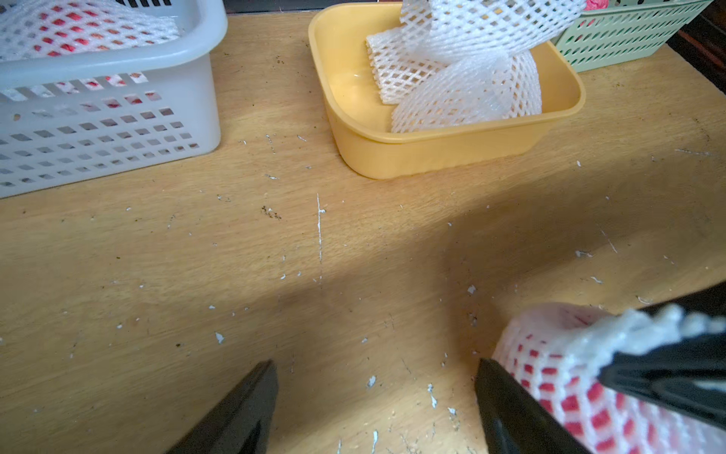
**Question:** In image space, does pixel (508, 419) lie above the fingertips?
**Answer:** no

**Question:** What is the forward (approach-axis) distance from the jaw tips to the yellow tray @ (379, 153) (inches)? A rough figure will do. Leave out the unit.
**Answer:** 6

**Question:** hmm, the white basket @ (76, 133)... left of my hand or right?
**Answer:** left

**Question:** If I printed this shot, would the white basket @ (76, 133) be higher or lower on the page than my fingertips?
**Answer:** higher

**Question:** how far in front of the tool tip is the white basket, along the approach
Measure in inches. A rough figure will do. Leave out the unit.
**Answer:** 4

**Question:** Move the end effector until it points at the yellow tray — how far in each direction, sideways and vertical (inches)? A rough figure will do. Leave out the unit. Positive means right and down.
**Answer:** (+0, -2)

